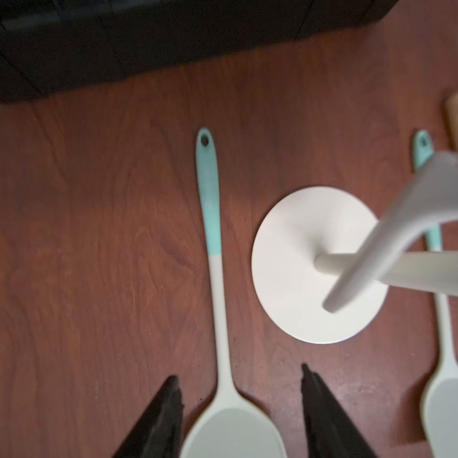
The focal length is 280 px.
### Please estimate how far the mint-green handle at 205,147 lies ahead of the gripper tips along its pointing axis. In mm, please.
193 mm ahead.

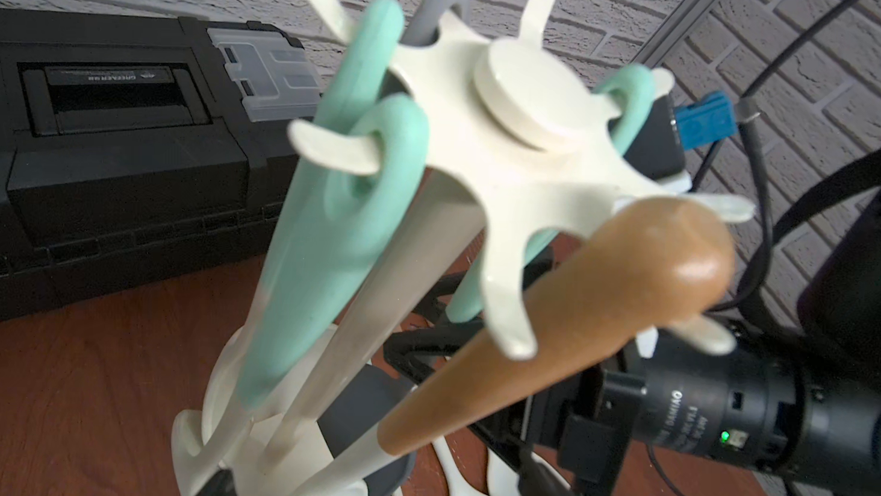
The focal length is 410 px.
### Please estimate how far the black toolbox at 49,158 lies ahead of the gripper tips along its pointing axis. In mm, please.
223 mm ahead.

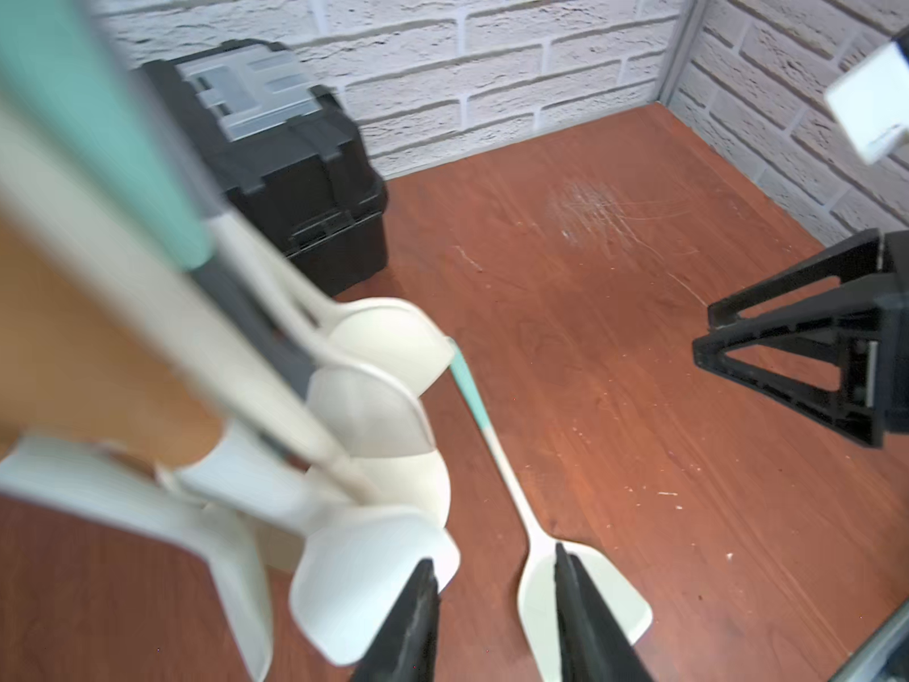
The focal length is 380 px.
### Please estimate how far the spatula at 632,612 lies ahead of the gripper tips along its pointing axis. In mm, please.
138 mm ahead.

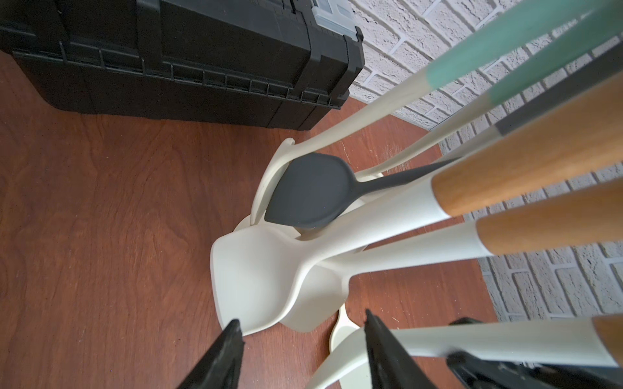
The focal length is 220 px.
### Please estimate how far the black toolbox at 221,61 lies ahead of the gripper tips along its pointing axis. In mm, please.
235 mm ahead.

